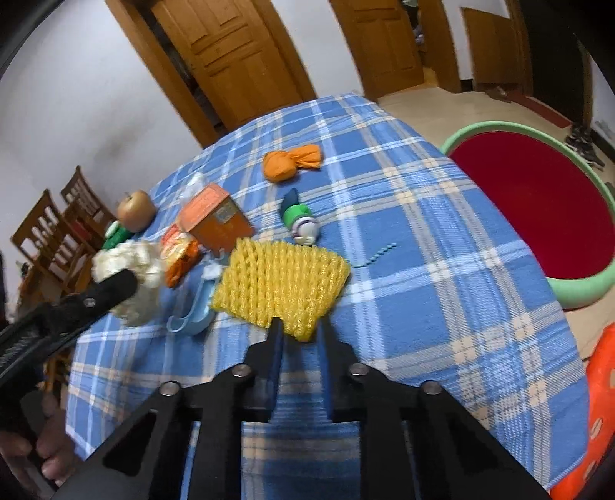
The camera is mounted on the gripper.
Prompt: Is the point at (163, 368) or the point at (374, 150) the nearer one?
A: the point at (163, 368)
B: the point at (374, 150)
Response: A: the point at (163, 368)

Prompt: i need the depth for the point at (424, 187)
A: 34.8 cm
B: 16.0 cm
C: 75.9 cm
Response: B: 16.0 cm

Prompt: In this picture, how far from the camera is the point at (138, 247)?
A: 13.9 cm
B: 29.8 cm
Response: A: 13.9 cm

Prompt: Nearer to camera: the point at (205, 230), or the point at (436, 91)?
A: the point at (436, 91)
B: the point at (205, 230)
Response: B: the point at (205, 230)

Prompt: depth of the point at (457, 139)
A: 14.5 cm
B: 21.0 cm
C: 44.1 cm
D: 30.4 cm
Response: B: 21.0 cm

